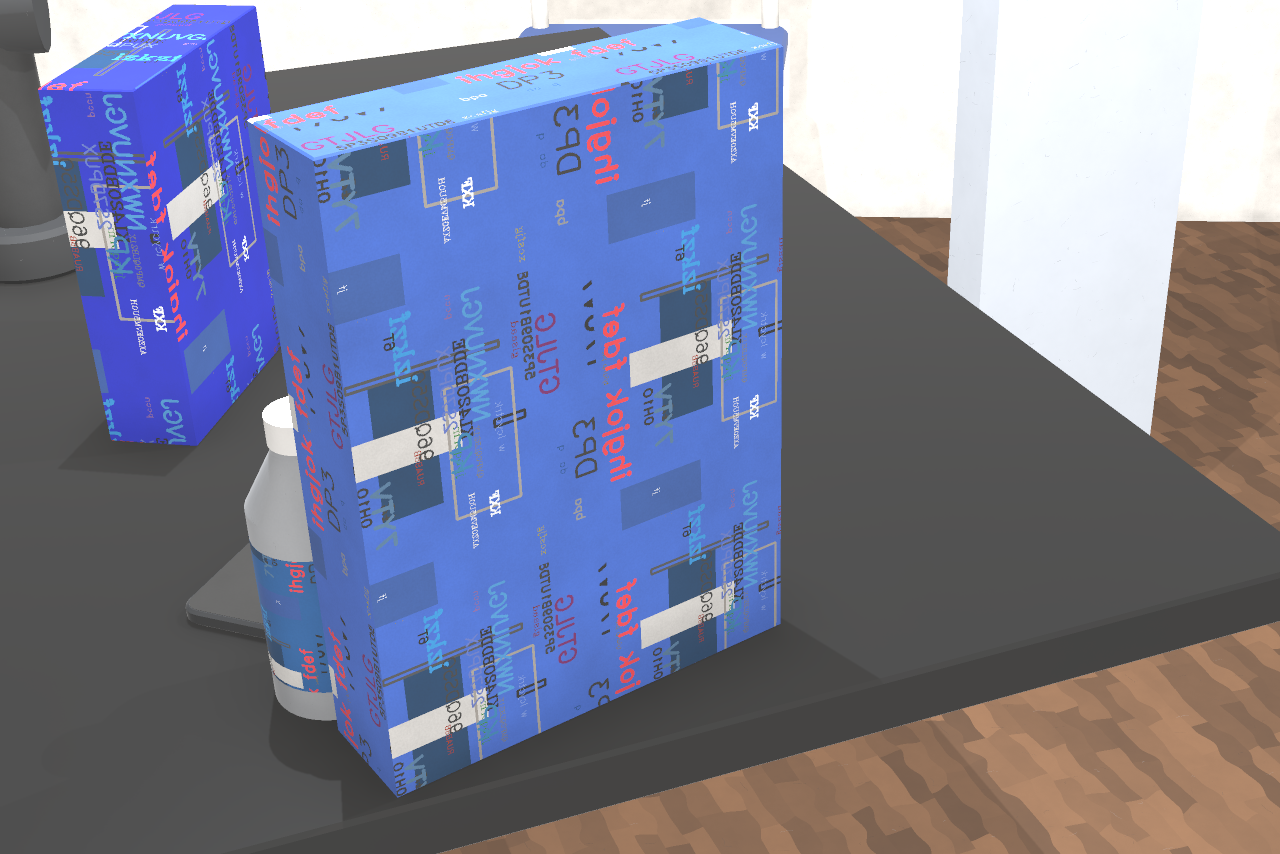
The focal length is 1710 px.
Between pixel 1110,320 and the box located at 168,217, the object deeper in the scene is pixel 1110,320.
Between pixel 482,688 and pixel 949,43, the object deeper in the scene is pixel 949,43.
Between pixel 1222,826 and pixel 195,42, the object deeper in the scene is pixel 1222,826.
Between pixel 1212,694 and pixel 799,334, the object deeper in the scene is pixel 1212,694.
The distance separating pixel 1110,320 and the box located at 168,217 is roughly 1.43 m.
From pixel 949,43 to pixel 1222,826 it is 1.73 m.
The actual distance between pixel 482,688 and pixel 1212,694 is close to 1.46 m.
